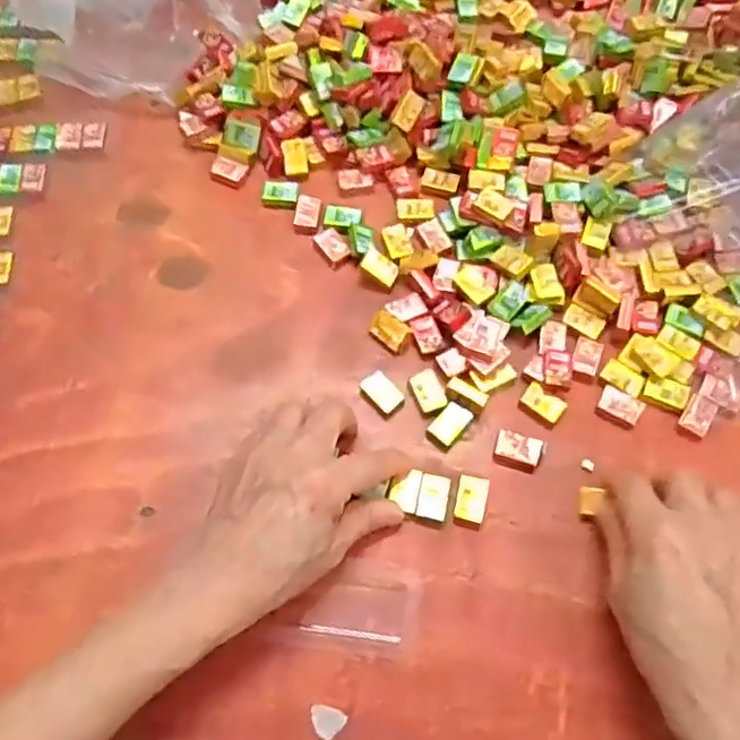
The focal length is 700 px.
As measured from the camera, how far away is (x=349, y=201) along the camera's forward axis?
494 millimetres

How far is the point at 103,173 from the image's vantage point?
1.663 ft

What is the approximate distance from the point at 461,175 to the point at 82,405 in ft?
0.984

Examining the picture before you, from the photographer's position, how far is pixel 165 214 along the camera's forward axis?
49.6cm

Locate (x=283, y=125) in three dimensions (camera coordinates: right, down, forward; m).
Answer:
(-0.064, -0.180, 0.512)

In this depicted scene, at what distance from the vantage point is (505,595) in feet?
1.252

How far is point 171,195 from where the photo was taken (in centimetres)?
50.4

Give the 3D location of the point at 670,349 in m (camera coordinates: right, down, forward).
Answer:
(0.189, -0.013, 0.439)

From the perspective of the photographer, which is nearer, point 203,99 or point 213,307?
point 213,307

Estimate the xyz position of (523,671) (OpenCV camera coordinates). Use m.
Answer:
(0.080, 0.157, 0.363)

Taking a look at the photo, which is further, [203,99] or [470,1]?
[470,1]

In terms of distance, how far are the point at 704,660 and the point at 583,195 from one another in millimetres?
301

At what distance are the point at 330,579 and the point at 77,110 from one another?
399mm

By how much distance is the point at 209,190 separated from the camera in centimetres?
50.7

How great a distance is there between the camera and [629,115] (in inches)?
19.83

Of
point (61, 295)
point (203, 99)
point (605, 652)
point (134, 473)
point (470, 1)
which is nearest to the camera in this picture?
point (605, 652)

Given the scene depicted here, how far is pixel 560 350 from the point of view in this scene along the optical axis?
17.07 inches

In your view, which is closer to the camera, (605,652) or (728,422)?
(605,652)

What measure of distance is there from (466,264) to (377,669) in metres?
0.258

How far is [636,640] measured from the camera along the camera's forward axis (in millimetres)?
325

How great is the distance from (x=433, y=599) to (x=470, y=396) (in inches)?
4.65

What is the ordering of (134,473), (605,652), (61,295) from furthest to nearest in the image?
(61,295), (134,473), (605,652)

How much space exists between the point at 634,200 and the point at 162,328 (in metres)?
0.329
